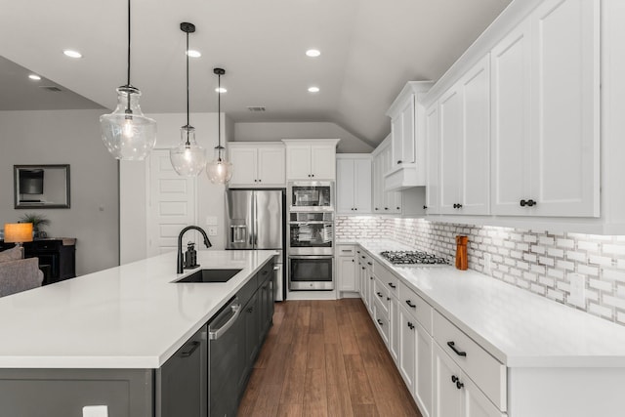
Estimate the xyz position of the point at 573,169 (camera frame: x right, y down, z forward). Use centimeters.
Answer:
(93, -14, 123)

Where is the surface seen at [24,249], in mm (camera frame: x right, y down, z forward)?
(-4417, 630, 5277)

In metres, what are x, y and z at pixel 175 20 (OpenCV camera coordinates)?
(-1.09, -1.50, 2.74)

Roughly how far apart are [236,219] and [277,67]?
7.81ft

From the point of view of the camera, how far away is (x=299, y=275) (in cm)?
532

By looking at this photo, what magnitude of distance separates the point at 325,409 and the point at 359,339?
1372 millimetres

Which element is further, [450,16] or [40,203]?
[40,203]

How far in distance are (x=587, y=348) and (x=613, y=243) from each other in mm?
503

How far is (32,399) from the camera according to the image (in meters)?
1.16

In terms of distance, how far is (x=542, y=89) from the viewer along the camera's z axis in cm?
138

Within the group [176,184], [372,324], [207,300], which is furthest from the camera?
[176,184]

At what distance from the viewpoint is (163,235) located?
208 inches

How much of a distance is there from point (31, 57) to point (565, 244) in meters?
4.66

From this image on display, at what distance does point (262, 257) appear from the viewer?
3.56 metres

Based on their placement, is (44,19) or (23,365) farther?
(44,19)

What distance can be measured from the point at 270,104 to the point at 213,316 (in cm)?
385

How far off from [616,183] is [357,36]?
244cm

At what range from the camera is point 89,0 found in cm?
248

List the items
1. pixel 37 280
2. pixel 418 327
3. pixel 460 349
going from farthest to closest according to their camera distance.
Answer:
1. pixel 37 280
2. pixel 418 327
3. pixel 460 349

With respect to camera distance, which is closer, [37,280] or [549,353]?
[549,353]

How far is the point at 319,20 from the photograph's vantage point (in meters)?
2.77

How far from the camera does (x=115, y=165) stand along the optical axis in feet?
19.5

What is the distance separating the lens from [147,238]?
17.3 feet
